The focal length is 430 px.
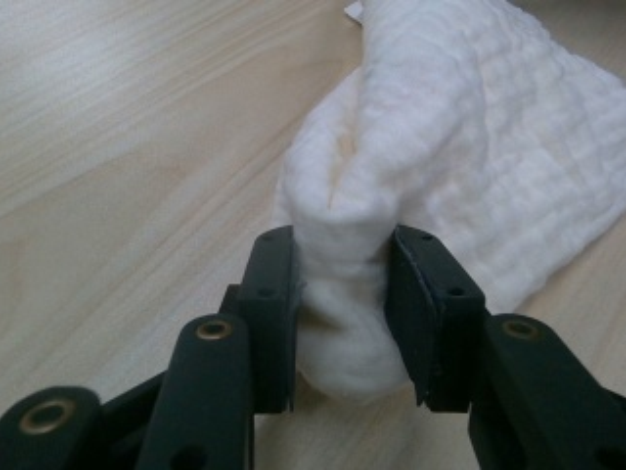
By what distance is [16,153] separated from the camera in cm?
14.1

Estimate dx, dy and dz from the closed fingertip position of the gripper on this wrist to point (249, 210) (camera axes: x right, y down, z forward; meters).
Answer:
(-0.028, -0.016, 0.025)

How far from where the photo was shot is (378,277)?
96 mm

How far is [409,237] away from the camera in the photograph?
92mm

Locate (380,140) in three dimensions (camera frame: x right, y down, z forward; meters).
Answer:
(0.016, -0.022, 0.098)

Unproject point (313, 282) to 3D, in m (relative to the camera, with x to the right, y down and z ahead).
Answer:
(0.000, 0.011, 0.094)

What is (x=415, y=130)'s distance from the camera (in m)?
0.102

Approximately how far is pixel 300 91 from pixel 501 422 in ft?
0.448

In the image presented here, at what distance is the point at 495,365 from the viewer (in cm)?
6.4

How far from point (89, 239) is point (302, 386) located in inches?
3.08

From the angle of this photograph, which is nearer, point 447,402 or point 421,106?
point 447,402

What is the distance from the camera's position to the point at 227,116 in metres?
0.157

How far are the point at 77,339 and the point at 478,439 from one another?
103 millimetres

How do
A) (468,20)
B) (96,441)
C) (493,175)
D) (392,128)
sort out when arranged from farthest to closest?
(468,20)
(493,175)
(392,128)
(96,441)

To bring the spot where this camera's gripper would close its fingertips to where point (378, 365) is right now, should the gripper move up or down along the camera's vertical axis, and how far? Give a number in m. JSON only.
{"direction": "down", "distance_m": 0.020}

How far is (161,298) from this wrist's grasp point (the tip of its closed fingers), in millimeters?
53

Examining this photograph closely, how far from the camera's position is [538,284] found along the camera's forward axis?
0.115 m

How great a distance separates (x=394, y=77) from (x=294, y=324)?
77mm

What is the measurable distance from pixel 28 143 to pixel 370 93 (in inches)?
4.62

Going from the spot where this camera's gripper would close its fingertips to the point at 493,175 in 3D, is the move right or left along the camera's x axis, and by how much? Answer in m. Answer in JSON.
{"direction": "right", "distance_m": 0.044}

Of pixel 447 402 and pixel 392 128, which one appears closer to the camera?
pixel 447 402

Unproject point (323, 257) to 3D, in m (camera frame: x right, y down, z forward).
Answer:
(0.002, 0.005, 0.093)

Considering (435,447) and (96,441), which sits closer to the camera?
(96,441)

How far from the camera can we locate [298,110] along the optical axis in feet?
0.529

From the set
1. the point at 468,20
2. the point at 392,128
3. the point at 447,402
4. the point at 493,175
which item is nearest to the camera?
the point at 447,402

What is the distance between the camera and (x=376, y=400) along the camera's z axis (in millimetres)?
114

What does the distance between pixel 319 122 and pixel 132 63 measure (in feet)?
0.319
